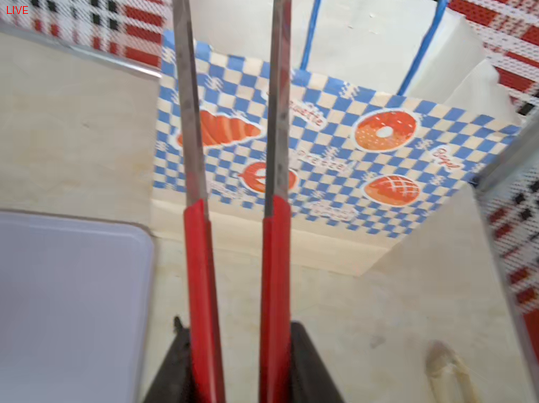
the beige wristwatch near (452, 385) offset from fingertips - 0.235 meters right, 0.302 meters down, 0.175 meters forward.
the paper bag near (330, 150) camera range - 0.293 meters.
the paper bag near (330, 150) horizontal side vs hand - Right.
